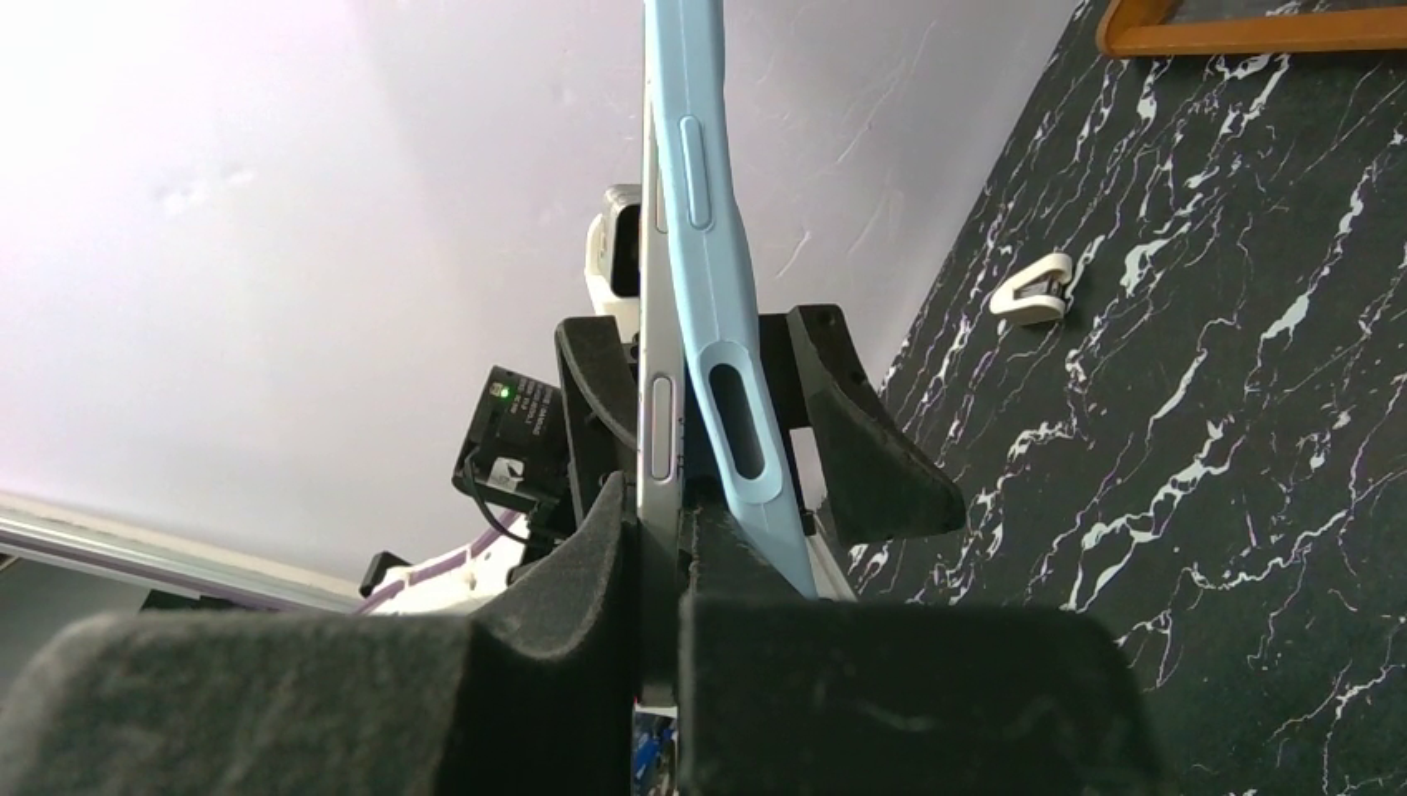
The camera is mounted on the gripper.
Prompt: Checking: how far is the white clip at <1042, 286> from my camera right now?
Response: approximately 55.5 centimeters

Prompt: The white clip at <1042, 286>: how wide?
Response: approximately 5.3 centimeters

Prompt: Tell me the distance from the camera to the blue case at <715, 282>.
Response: approximately 11.8 centimeters

